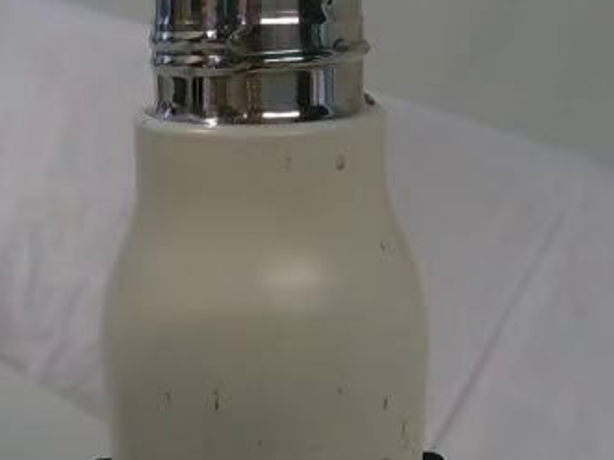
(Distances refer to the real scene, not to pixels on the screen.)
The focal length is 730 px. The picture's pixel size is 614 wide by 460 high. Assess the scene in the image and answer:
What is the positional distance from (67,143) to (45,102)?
0.047 metres

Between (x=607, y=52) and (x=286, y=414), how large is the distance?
0.690 meters

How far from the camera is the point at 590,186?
0.497m

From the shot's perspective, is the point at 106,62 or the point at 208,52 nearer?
the point at 208,52

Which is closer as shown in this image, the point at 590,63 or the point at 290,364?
the point at 290,364

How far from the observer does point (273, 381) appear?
118 mm

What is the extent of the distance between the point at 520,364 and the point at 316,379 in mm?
422

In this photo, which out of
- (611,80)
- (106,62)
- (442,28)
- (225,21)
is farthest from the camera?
(442,28)

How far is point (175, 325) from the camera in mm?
119

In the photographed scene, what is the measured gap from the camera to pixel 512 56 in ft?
2.460

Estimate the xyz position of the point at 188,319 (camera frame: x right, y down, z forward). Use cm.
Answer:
(-1.9, 1.5, 11.8)

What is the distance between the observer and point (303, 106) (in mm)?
118

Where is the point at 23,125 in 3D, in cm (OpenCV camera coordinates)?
(-26.5, -9.8, 66.3)

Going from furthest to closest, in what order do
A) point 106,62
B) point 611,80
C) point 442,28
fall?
point 442,28 > point 611,80 > point 106,62

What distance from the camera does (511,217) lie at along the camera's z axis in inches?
20.18

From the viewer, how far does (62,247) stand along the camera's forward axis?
25.56 inches

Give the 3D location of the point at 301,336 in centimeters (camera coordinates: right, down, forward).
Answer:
(-0.1, 1.7, 11.7)

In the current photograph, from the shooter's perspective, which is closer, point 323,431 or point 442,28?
point 323,431

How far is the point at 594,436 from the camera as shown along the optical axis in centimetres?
49.6

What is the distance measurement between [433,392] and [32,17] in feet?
1.581

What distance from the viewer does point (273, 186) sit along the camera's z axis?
0.381 ft

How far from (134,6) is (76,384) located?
48.9 centimetres

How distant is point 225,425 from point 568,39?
69.8cm
